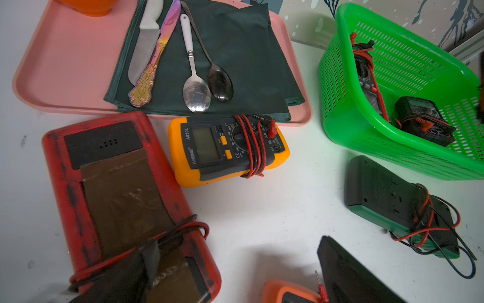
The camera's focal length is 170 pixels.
[request] In the left-right direction, how far is the red multimeter located at x=122, y=193 from the fingers?
[A] left: 9.8 centimetres
[B] right: 9.8 centimetres
[reply] [A] left: 9.8 centimetres
[request] aligned with the yellow multimeter located at x=227, y=149 within 3 centimetres?
[A] No
[B] Yes
[reply] [B] Yes
[request] How far do I need to slide sideways to line up with the pink tray located at x=65, y=78?
[A] left: 20.7 centimetres
[B] right: 20.7 centimetres
[reply] [A] left: 20.7 centimetres
[request] Determine if the end effector, advanced 20 centimetres along its pointing direction, would still be short of the pink tray located at x=65, y=78.
[A] Yes
[B] No
[reply] [B] No
[request] If the hand keeps moving straight where it points, how far until the fingertips are level with the red multimeter located at x=122, y=193?
[A] 14.1 centimetres
[B] 8.4 centimetres
[C] 4.9 centimetres
[D] 2.9 centimetres
[reply] [C] 4.9 centimetres
[request] What forward distance along the gripper's pointing direction separates the fingertips from the yellow multimeter located at x=227, y=149?
[A] 5.5 centimetres
[B] 18.1 centimetres
[C] 10.0 centimetres
[D] 32.8 centimetres
[reply] [C] 10.0 centimetres
